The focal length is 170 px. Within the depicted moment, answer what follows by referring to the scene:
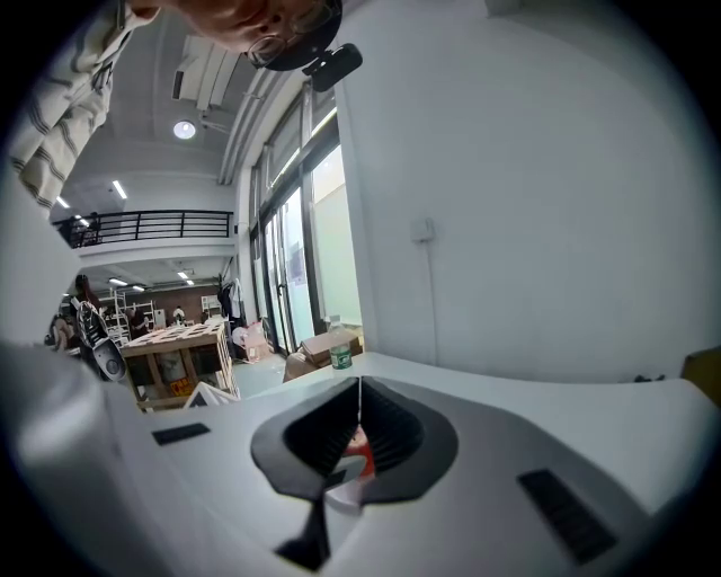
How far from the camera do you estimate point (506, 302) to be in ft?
1.469

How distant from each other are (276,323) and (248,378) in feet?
3.241

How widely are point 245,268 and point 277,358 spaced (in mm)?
2077

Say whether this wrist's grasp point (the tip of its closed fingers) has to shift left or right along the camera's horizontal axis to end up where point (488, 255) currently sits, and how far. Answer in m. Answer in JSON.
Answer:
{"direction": "right", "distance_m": 0.417}

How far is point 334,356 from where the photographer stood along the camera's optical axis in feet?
1.591

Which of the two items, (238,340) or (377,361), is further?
(238,340)

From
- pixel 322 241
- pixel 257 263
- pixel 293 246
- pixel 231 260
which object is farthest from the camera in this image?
pixel 231 260

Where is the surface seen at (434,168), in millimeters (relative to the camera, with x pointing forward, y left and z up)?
(559, -281, 469)

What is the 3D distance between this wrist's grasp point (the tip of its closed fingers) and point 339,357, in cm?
40.8

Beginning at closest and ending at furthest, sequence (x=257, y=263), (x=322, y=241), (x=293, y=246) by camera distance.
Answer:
(x=322, y=241), (x=293, y=246), (x=257, y=263)

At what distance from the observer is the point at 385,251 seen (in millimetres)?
758

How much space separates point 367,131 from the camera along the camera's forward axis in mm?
743

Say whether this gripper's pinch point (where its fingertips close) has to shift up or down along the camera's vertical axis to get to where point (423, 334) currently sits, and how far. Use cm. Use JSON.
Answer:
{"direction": "down", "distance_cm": 13.3}

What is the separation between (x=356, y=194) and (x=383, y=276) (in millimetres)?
459

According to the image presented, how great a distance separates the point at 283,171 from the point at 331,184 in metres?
1.073

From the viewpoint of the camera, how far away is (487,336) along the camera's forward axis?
49.1 cm

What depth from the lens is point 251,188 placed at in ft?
10.949

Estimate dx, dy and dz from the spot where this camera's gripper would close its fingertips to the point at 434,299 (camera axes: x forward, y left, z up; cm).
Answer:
(51.5, -28.1, 1.2)

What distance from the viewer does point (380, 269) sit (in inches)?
30.99

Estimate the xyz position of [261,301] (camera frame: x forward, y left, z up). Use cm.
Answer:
(323.2, 207.9, -27.2)

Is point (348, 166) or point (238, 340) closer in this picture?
point (348, 166)

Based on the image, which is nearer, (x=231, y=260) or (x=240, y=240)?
(x=240, y=240)

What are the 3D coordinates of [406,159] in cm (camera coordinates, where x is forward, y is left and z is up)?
(63.1, -19.1, 56.4)

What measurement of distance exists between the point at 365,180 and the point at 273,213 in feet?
7.225

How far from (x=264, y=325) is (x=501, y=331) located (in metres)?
3.783

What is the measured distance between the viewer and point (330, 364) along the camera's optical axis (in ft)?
2.367

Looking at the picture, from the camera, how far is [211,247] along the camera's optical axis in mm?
3476
